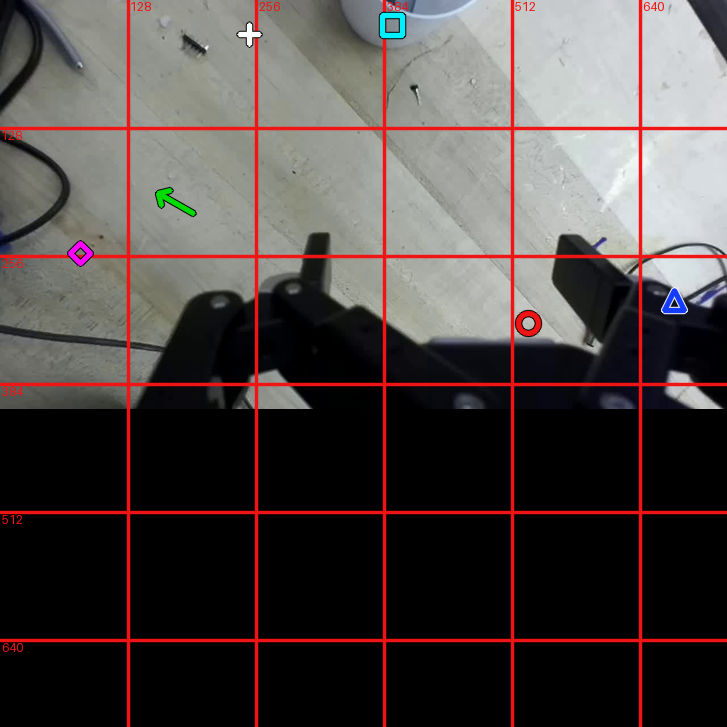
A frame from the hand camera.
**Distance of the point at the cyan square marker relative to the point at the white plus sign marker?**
Roughly 9.7 cm in a straight line.

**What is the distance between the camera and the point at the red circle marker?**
It's 31.8 cm away.

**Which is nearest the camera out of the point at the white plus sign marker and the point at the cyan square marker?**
The point at the cyan square marker, it seems.

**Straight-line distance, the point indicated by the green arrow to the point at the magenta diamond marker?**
Straight line: 6.2 cm.

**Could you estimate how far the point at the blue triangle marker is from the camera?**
Approximately 11.1 cm.

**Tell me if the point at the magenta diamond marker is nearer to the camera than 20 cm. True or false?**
False.

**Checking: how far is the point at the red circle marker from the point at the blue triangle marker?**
About 22.1 cm, straight-line.

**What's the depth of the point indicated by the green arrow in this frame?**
I'd say 26.5 cm.

